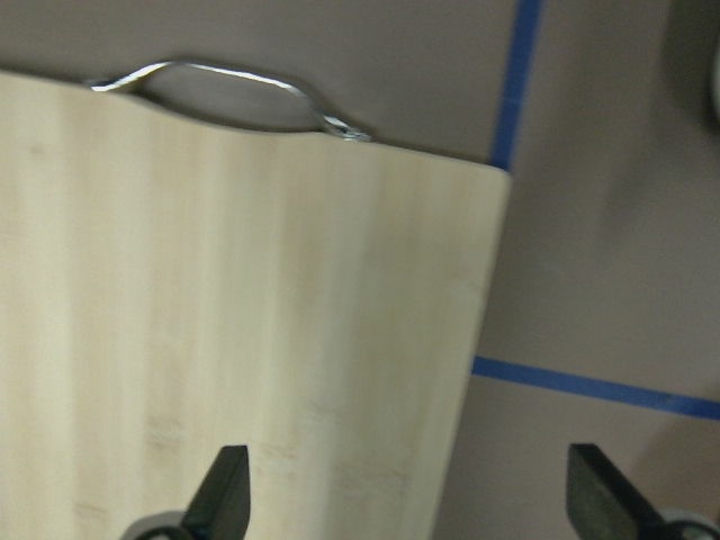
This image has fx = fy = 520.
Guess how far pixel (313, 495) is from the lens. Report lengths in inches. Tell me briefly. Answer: Pixel (313, 495) sits about 11.5in away.
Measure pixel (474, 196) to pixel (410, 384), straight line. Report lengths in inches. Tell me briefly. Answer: The distance is about 3.9in.
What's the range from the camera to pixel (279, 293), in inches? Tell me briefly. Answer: Roughly 10.2in from the viewpoint.
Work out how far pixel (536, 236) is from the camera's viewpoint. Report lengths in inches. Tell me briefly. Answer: I'd say 9.8in.
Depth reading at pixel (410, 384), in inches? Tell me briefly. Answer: Around 10.5in.
